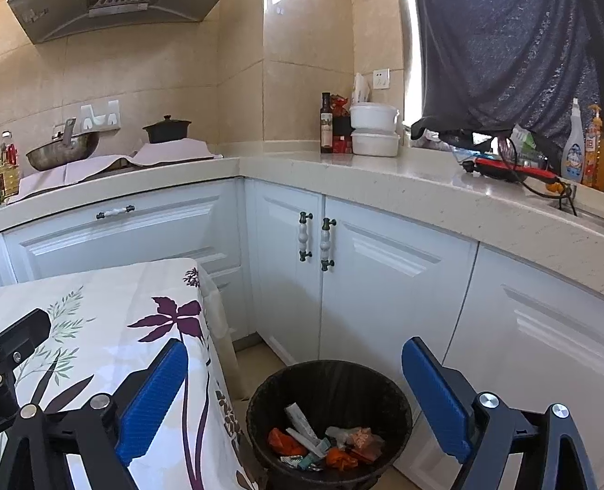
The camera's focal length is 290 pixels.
Give a pixel on a round dark bin, and its distance along the optical axis in centimeters. It may not be in the frame, in which case answer "can't see it".

column 369, row 378, 49.6 cm

How far off is the spot at column 154, row 481 from whoever took this picture?

From where the picture was taken, the spot at column 154, row 481 is about 14.6 cm away.

is the spot at column 245, row 373 behind the spot at column 110, row 217 depth-wise
(Y/N)

Y.

